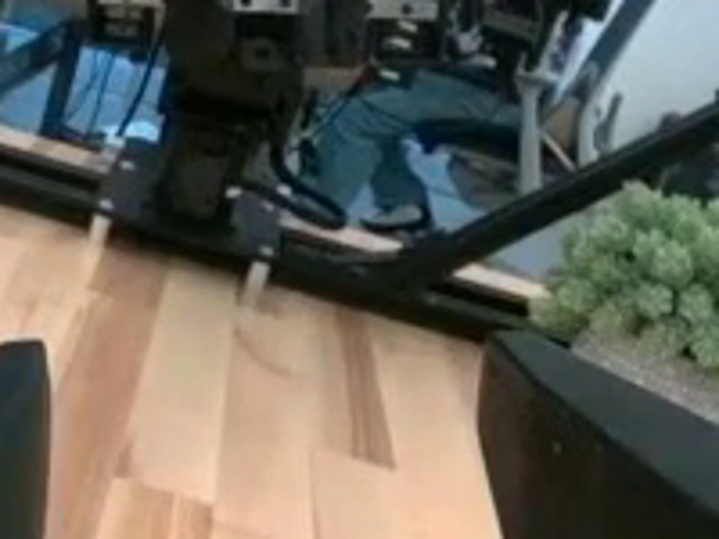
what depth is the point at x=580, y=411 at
Approximately 3.6 inches.

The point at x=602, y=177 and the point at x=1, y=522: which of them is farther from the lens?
The point at x=602, y=177.

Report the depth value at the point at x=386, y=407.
Approximately 25.7 inches.

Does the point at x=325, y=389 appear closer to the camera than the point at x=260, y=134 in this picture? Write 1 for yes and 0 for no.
1

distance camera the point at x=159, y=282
Approximately 28.0 inches.

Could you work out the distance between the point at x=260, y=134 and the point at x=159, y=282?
Approximately 4.8 inches.

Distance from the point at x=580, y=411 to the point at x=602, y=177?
Approximately 28.0 inches.

